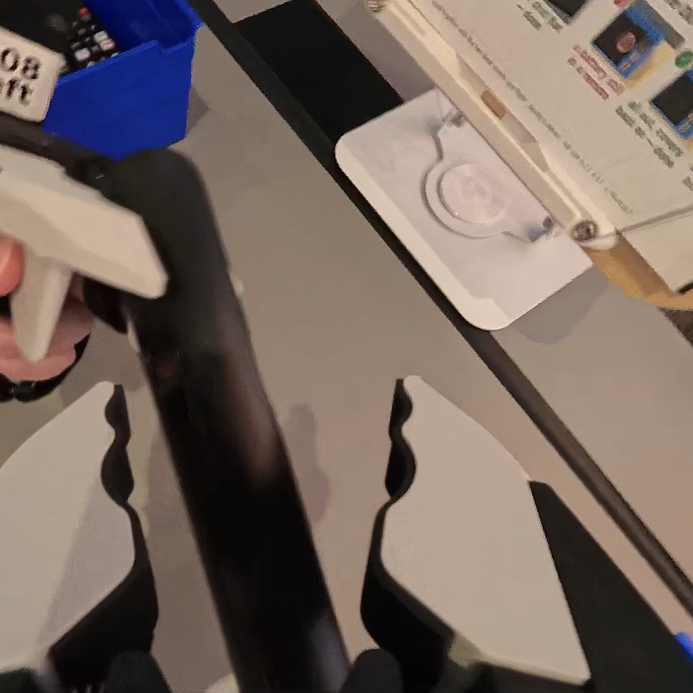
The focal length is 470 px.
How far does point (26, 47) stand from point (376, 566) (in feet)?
0.77

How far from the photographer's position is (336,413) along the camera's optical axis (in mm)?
364

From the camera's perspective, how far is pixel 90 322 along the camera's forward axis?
0.20 metres

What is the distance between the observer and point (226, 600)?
11.7cm

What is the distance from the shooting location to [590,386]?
44.1 centimetres

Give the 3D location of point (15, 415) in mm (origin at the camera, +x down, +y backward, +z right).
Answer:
(50, -292, -234)

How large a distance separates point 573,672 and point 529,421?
1.211ft

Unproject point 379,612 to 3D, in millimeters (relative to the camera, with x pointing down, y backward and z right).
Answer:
(42, -70, 5)

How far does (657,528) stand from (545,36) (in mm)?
355

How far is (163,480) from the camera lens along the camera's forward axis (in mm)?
306

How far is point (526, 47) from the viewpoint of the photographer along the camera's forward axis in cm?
30.6

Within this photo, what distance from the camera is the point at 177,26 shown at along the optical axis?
35.3 centimetres

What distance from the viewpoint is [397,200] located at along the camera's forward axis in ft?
1.50

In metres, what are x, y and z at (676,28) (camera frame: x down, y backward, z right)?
(-0.142, -0.273, 0.147)

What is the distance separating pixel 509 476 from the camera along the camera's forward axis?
3.76 inches
